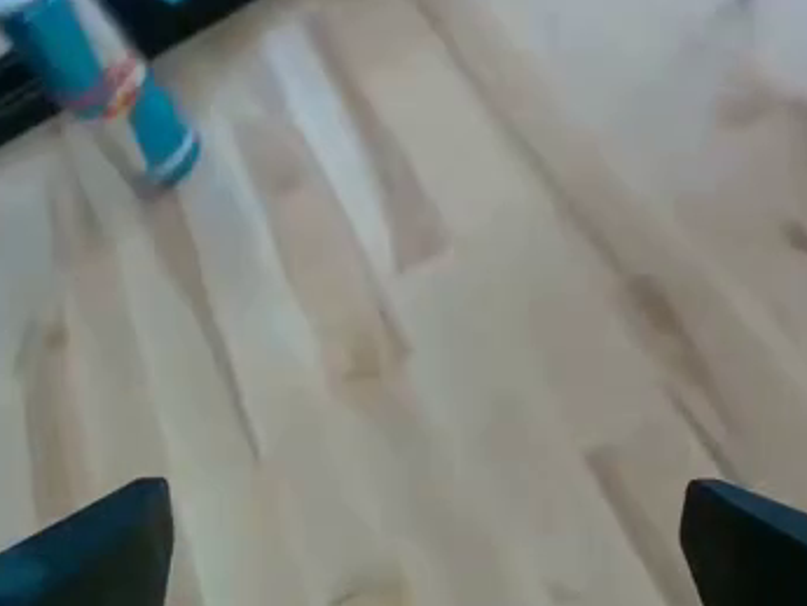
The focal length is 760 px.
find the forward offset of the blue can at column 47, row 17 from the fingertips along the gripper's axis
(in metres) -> The fingertips would come level with the blue can at column 47, row 17 after a forward move of 0.317 metres.
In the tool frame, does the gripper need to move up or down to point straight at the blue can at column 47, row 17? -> In the end effector's frame, the vertical direction toward the blue can at column 47, row 17 is up.
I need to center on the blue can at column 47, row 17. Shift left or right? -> With the gripper as reference, the blue can at column 47, row 17 sits to the left.
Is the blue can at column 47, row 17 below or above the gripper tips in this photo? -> The blue can at column 47, row 17 appears above the gripper tips in the photo.
